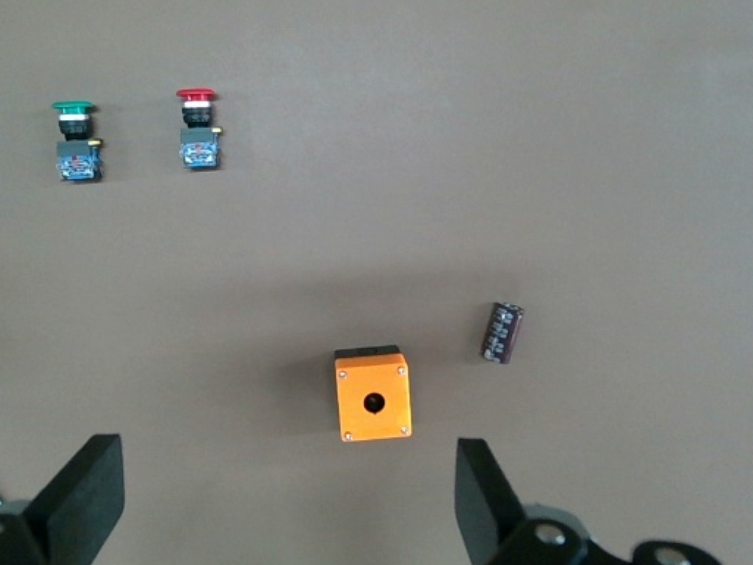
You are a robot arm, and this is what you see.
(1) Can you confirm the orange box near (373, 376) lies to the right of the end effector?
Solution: Yes.
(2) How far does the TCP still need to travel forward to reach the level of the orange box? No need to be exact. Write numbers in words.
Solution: Sixteen inches.
